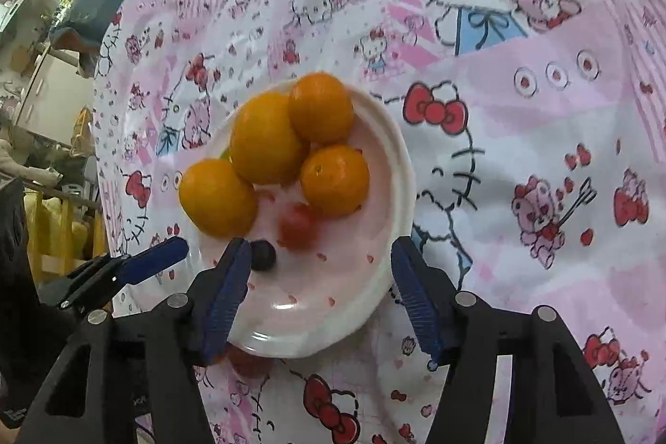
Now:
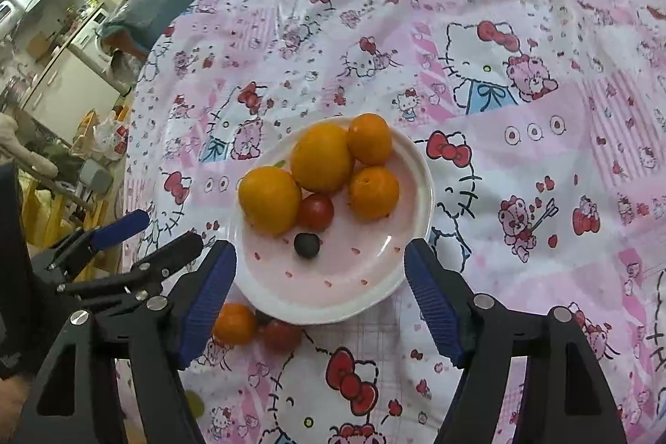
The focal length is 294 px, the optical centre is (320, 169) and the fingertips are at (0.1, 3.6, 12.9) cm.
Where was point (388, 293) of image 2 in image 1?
[364, 319]
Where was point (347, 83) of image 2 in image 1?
[297, 35]
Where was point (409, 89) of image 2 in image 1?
[375, 29]
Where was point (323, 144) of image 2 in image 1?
[261, 124]
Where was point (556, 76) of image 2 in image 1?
out of view
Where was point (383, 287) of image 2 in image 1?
[357, 308]
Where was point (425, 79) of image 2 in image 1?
[395, 13]
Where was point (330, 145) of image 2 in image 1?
[270, 124]
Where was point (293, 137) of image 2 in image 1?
[235, 116]
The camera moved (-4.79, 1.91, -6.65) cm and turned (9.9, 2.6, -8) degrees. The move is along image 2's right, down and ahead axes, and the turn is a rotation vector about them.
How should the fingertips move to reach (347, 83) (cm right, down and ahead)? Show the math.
In image 1: (297, 35)
Lens distortion: small
Without the rotation = (297, 35) rotated by (-9.9, -2.6, 8) degrees = (300, 89)
Shift in x = 300 - 347 = -47 px
Pixels from centre = 300 - 320 = -20 px
Depth = (focal length * move right - pixels from centre * move ahead) / shift = (294 * (-4.79) - (-20) * (-6.65)) / (-47) = (-1408.26 - 133) / (-47) = -1541.26 / (-47) = 32.8 cm
Right of the camera: about 3.2 cm
Down from the camera: about -9.8 cm
From the fingertips = (right, down, depth) - fingertips = (3.2, -9.8, 32.8) - (0.1, 3.6, 12.9) = (3.1, -13.4, 19.9) cm
Would closing now pinch that exact spot? no
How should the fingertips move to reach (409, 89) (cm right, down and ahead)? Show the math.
In image 1: (375, 29)
Lens distortion: significant, but it mostly cancels in the depth
Without the rotation = (375, 29) rotated by (-9.9, -2.6, 8) degrees = (373, 95)
Shift in x = 373 - 409 = -36 px
Pixels from centre = 373 - 320 = 53 px
Depth = (focal length * move right - pixels from centre * move ahead) / shift = (294 * (-4.79) - 53 * (-6.65)) / (-36) = (-1408.26 - (-352.45)) / (-36) = -1055.81 / (-36) = 29.3 cm
Right of the camera: about 9.5 cm
Down from the camera: about -8.5 cm
From the fingertips = (right, down, depth) - fingertips = (9.5, -8.5, 29.3) - (0.1, 3.6, 12.9) = (9.4, -12.1, 16.4) cm
Would closing now pinch that exact spot? no
